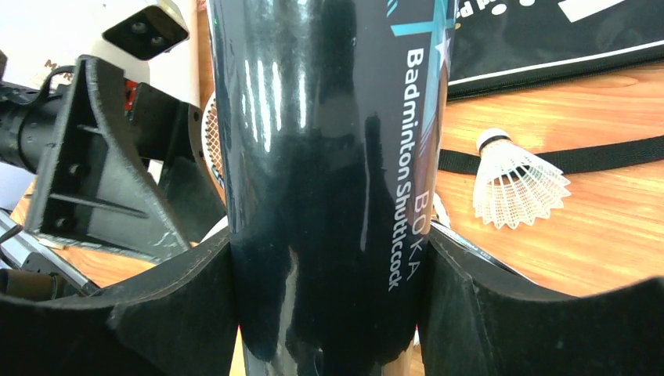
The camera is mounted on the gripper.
Seen from the camera, the spot at column 492, row 272 lies at a depth of 86 millimetres.
The camera's distance to the spot at column 70, row 259 comes out to 473 millimetres.
Taking depth into account, the spot at column 225, row 157 and the spot at column 135, row 31 are 177 millimetres apart.
